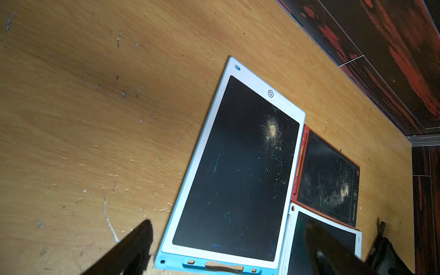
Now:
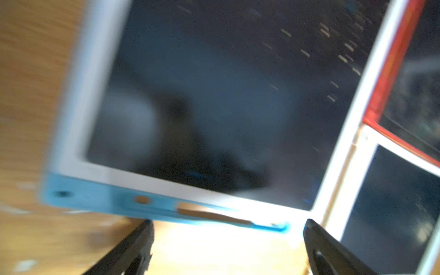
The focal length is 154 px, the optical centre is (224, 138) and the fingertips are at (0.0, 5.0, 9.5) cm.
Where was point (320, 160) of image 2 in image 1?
[274, 230]
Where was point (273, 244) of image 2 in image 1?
out of view
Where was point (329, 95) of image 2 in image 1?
[272, 195]
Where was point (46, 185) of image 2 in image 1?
[157, 258]
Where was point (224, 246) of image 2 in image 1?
out of view
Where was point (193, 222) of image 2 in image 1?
[213, 272]
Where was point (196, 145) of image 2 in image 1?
[216, 230]
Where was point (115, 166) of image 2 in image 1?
[183, 245]
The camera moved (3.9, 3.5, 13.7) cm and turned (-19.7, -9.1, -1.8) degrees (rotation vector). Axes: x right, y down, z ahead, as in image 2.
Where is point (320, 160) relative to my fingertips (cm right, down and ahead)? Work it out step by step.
Same point in image 1: (274, 230)
Lens distortion: small
With the camera's turn undone = (274, 230) rotated by (19.7, 9.1, 1.8) degrees = (292, 173)
Disparity in x = 292 - 320 = -28 px
Pixels from centre = 292 - 224 = 68 px
Depth = (focal length · move right - pixels from centre · move ahead) / disparity = (154 · 3.9 - 68 · 13.7) / (-28) = (600.6 - 931.6) / (-28) = -331 / (-28) = 11.8 cm
Right of the camera = (x - centre x) · depth / focal length = (320 - 224) · 11.8 / 154 = 7.4 cm
Down from the camera = (y - centre y) · depth / focal length = (160 - 138) · 11.8 / 154 = 1.7 cm
Offset = (right, down, depth) - fingertips = (7.4, 1.7, 11.8) - (0.0, 5.0, 9.5) = (7.4, -3.3, 2.3) cm
Would closing now pinch that exact spot? no
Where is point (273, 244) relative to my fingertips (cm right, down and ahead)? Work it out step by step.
Same point in image 1: out of view, so can't triangulate
Depth ≈ 13.0 cm
Right of the camera ≈ 4.2 cm
Down from the camera ≈ 8.4 cm
Offset = (right, down, depth) - fingertips = (4.2, 8.4, 13.0) - (0.0, 5.0, 9.5) = (4.2, 3.4, 3.5) cm
Would closing now pinch that exact spot? no
